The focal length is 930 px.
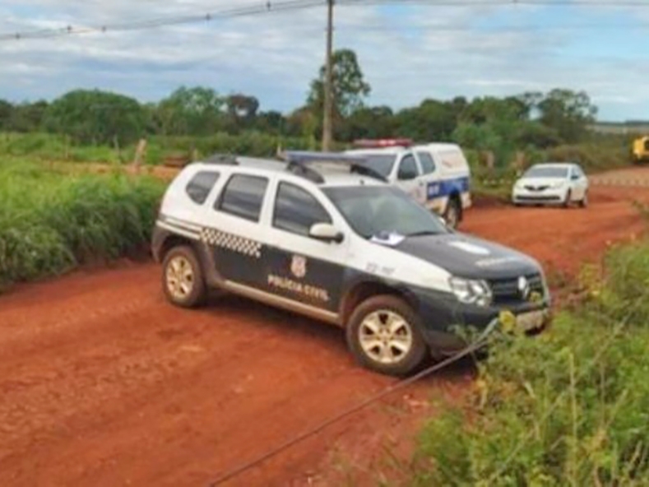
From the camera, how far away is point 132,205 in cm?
1439

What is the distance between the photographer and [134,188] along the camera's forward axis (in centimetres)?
1491

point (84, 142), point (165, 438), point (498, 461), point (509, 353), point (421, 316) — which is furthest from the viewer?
point (84, 142)

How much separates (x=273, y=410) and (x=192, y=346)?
1952 mm

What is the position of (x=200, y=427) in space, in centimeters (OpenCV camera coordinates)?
(-92, 136, 684)

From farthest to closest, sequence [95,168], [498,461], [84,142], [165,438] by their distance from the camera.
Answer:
[84,142] → [95,168] → [165,438] → [498,461]

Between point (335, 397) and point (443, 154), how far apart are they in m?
12.8

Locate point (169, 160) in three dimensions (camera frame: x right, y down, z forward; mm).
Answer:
(-5697, -3046, 34188)

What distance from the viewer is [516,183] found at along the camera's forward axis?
2994 cm

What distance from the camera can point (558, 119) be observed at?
6606 cm

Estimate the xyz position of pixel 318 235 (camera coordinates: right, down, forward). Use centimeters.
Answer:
(-6, -8, 891)

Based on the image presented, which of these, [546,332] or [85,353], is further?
[85,353]

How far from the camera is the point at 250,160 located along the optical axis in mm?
10398

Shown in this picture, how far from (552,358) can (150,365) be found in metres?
4.13

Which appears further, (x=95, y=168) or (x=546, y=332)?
(x=95, y=168)

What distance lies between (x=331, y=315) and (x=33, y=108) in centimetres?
5892

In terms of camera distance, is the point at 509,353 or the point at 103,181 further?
the point at 103,181

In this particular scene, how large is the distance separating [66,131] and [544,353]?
53.7 meters

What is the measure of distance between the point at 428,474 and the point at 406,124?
50994 mm

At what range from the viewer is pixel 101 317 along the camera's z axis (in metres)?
10.2

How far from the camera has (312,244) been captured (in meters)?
9.09

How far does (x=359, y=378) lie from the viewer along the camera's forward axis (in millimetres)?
8336

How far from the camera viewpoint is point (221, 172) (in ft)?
33.8
